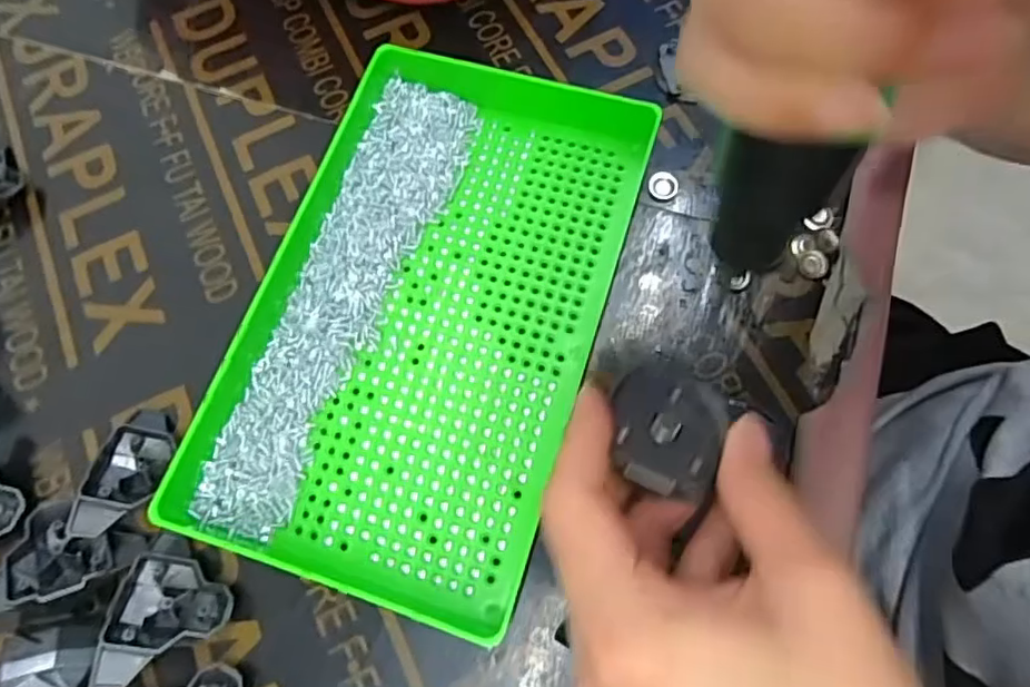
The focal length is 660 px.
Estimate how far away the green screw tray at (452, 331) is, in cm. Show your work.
Opposite edges: (509, 70), (320, 585)
Actual size: about 25.6 cm
Size in the image = sqrt((509 - 320)^2 + (585 - 70)^2) = 549 px
Distance = focal length * actual size / size in the image = 660 * 25.6 / 549 = 30.8 cm
